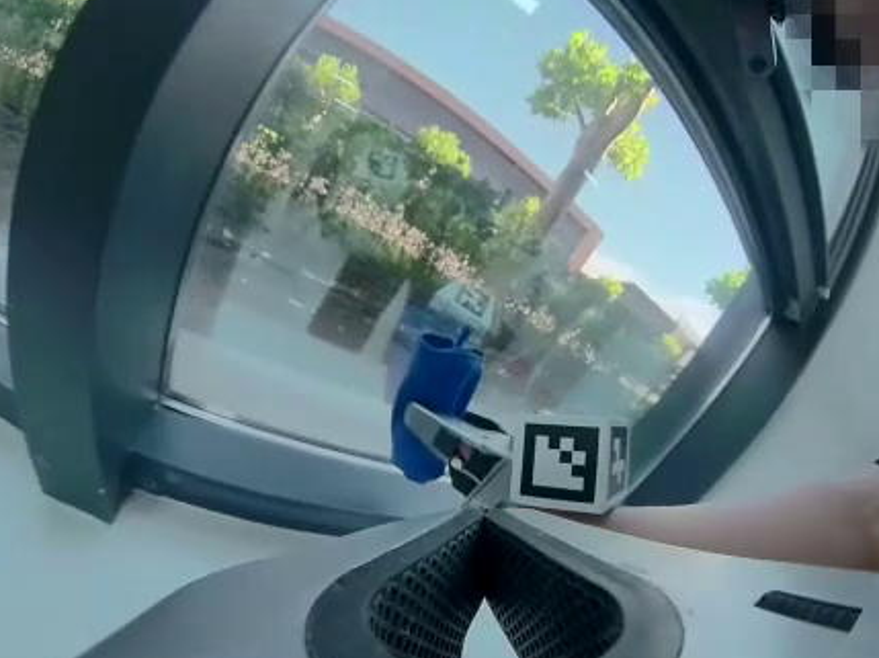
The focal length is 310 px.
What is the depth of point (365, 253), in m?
0.29
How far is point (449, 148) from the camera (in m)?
0.26
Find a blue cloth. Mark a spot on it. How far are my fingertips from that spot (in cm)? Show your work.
Where the fingertips would meet: pixel (498, 502), depth ≈ 11.0 cm
Blue cloth: pixel (443, 374), depth ≈ 27.9 cm
Ahead = object depth − fingertip depth = 27.9 − 11.0 = 16.9 cm
Right of the fingertips ≈ -3.8 cm
Down from the fingertips ≈ -4.1 cm
Distance = √(ahead² + right² + down²) = √(16.9² + (-3.8)² + (-4.1)²) = 17.8 cm
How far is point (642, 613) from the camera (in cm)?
4.9
